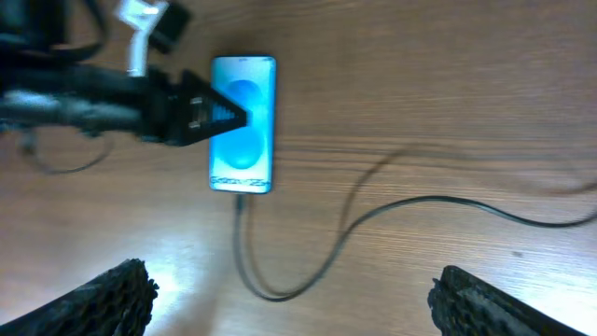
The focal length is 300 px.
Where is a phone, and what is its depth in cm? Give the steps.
Position in the image: (243, 74)
Opposite edges: (240, 191), (244, 56)
Size in the image = √((244 - 240)² + (191 - 56)²) = 135 px
Actual size ≈ 15.9 cm
Distance from the camera = focal length · actual size / size in the image = 300 · 15.9 / 135 = 35.3 cm
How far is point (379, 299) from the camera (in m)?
0.326
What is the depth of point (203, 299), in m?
0.408
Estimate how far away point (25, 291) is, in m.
0.549
